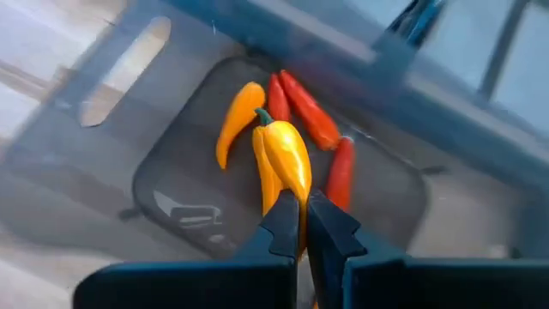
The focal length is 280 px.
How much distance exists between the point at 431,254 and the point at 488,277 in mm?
177

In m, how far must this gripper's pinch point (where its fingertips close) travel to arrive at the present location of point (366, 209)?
0.09

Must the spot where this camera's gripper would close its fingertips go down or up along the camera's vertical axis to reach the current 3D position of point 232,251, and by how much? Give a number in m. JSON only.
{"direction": "down", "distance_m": 0.041}

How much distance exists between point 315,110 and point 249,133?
45mm

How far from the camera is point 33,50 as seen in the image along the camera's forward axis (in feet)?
0.57

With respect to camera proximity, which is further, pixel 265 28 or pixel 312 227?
pixel 265 28

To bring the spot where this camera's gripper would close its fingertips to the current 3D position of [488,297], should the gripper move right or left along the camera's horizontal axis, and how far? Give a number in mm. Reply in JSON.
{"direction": "right", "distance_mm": 17}

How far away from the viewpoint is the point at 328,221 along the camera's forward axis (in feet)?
0.26

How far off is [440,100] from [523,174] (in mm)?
73

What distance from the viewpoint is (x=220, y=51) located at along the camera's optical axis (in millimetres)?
190

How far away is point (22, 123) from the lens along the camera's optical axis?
16.8cm

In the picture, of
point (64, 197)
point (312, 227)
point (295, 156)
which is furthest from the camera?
point (64, 197)

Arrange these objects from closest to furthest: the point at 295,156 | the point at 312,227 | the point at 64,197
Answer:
the point at 312,227 < the point at 295,156 < the point at 64,197

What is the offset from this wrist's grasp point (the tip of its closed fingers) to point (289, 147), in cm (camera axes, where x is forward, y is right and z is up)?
(0.5, -0.6, 2.2)

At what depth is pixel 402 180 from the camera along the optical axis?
19.3 cm

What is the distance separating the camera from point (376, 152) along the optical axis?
19.2 centimetres

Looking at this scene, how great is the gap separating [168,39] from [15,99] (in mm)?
99

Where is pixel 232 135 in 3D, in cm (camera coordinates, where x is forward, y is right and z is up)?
(17.6, -2.9, 1.3)

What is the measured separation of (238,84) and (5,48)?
146 mm

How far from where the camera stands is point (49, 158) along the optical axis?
167 millimetres

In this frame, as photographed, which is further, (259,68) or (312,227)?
(259,68)

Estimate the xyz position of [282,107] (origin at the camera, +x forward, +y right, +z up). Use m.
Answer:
(0.177, 0.002, 0.030)

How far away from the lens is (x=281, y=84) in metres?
0.18

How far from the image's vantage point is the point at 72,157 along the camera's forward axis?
6.66 inches

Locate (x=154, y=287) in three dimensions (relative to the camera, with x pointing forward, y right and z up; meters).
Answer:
(0.035, -0.016, -0.017)

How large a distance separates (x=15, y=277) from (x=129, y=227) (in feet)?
0.21
